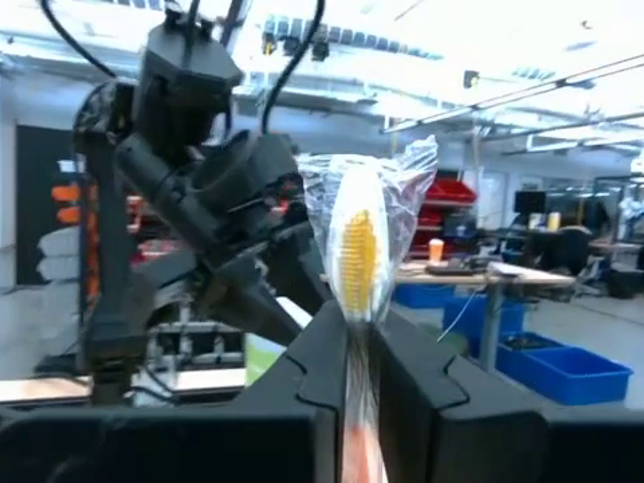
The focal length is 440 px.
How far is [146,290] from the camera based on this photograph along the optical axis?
0.817ft

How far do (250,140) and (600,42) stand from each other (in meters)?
5.29

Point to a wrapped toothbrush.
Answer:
(358,255)

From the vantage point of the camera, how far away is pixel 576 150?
5511 millimetres

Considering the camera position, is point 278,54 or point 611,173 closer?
point 278,54

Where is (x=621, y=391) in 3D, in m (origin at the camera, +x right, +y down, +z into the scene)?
(1.900, 0.949, 2.763)

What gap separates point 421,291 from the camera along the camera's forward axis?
4.25 m

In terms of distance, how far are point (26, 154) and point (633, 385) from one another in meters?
5.11

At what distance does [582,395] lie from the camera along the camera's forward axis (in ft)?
8.78

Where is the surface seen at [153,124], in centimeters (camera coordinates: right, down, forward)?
(-11.7, -8.2, 29.7)

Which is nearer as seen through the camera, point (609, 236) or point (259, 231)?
point (259, 231)

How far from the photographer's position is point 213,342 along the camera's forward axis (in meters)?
2.23

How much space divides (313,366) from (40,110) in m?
5.86

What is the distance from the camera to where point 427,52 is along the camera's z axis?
463.4cm

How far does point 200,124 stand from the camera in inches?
11.74

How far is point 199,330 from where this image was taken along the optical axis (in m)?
2.20

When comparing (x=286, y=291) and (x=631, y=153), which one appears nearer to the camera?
(x=286, y=291)

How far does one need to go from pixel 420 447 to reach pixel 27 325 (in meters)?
3.71
